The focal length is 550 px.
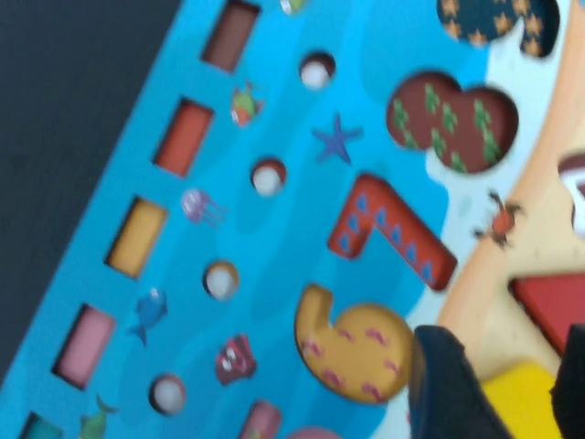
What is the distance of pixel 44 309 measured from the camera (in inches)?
7.40

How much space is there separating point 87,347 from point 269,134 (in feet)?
0.301

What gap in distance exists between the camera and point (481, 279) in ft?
0.539

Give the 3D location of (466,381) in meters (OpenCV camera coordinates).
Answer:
(0.027, 0.025, 0.088)

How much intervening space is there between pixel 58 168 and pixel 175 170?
44 millimetres

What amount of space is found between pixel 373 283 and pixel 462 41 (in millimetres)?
81

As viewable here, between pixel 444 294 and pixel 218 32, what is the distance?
0.117 meters

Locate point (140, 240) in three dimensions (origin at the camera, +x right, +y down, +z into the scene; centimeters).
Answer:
(-5.2, 0.6, 18.7)

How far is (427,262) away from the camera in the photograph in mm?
169

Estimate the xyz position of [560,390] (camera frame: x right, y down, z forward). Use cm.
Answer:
(5.5, 3.5, 11.7)

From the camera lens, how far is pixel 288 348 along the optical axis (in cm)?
17.2

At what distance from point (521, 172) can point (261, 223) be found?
0.081 metres

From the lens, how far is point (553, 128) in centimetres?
16.7

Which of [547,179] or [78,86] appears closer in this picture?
[547,179]

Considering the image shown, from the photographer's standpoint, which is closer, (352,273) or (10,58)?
(352,273)

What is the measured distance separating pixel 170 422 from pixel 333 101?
4.49 inches

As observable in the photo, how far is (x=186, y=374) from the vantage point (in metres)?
0.176

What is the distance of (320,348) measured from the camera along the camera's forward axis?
0.173 m

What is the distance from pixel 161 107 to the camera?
19.3 cm

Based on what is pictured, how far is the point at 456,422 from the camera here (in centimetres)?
7.7
